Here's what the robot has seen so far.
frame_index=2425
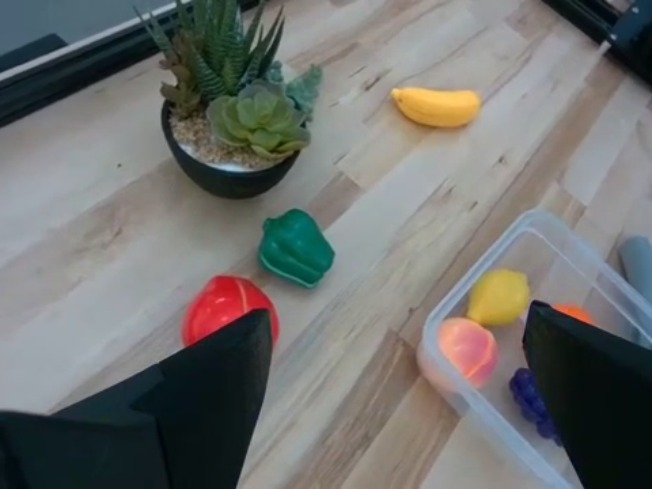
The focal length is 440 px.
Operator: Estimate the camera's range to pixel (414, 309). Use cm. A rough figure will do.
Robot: 35 cm
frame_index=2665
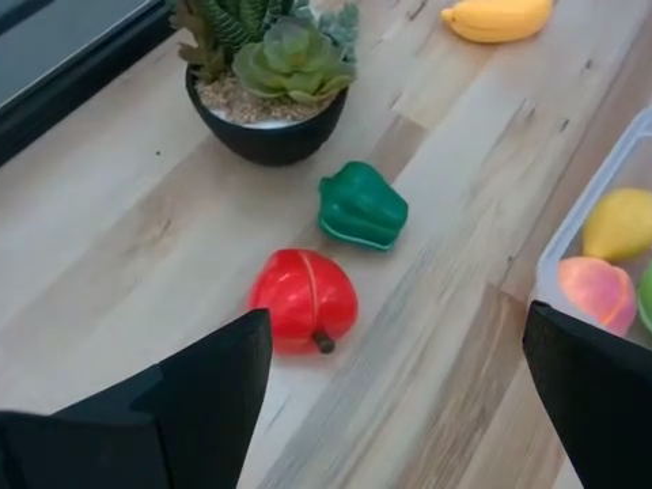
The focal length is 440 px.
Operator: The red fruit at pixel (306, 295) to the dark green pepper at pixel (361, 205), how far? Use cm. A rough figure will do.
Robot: 7 cm
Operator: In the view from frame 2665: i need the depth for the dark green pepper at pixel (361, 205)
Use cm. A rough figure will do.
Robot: 26 cm
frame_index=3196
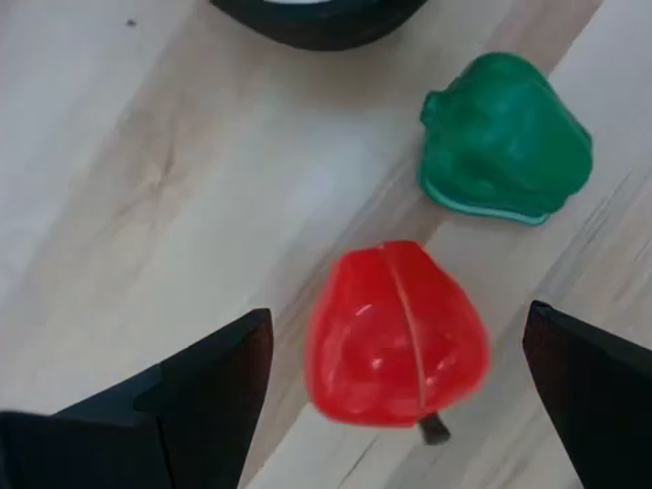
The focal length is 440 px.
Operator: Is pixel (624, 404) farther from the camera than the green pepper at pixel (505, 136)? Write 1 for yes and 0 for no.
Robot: 0
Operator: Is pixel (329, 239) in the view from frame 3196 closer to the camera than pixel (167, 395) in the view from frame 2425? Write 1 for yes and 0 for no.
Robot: 0
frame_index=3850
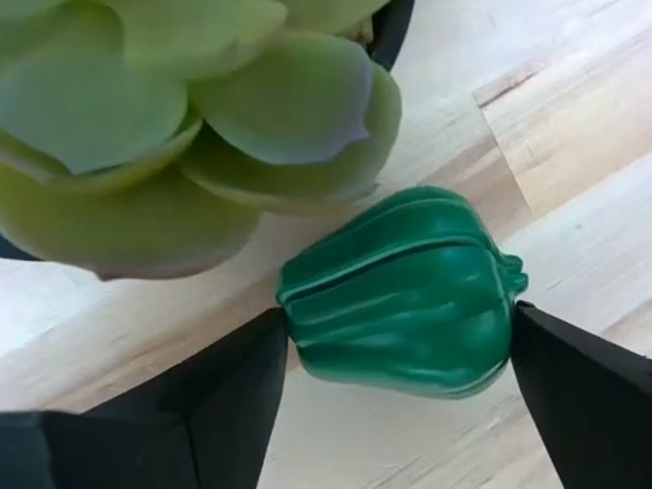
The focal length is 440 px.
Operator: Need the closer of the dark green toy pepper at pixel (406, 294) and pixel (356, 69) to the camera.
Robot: pixel (356, 69)
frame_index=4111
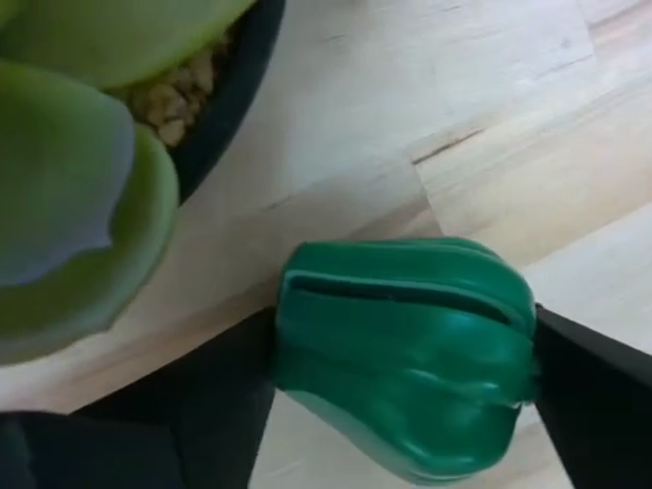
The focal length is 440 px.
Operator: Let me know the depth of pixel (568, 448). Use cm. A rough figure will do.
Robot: 8 cm
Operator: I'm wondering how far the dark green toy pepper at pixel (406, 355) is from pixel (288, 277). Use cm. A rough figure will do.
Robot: 3 cm
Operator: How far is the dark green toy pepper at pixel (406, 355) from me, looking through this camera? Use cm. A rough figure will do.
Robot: 8 cm
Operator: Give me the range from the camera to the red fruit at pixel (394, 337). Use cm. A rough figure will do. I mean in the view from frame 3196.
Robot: 12 cm
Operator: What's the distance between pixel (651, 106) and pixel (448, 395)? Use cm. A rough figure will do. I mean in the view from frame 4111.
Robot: 11 cm
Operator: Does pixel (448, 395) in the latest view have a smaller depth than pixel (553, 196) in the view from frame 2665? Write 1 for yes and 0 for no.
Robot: 1
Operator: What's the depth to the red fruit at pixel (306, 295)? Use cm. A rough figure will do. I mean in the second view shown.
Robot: 22 cm
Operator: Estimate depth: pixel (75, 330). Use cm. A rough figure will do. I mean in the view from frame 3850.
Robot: 12 cm
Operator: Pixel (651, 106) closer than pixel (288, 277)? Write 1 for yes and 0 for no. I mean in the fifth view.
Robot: 0
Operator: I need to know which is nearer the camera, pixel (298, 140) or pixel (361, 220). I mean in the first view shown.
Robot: pixel (298, 140)
